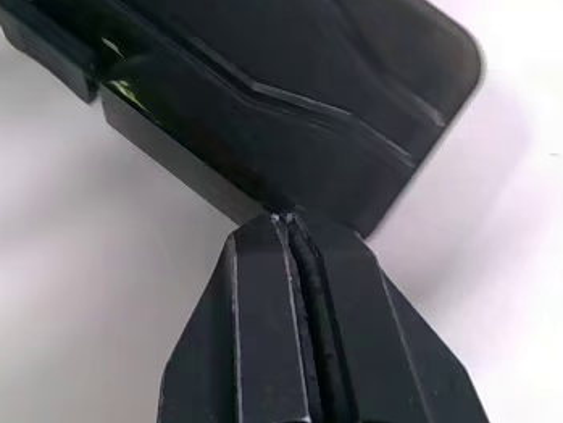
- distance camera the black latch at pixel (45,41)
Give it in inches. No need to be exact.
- 5 inches
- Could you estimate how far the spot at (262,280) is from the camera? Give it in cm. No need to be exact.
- 7 centimeters
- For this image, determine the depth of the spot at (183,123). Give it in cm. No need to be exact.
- 11 centimeters
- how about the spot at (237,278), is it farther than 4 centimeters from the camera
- yes
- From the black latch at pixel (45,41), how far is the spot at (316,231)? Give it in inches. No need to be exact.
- 3 inches
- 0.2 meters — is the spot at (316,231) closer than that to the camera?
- yes
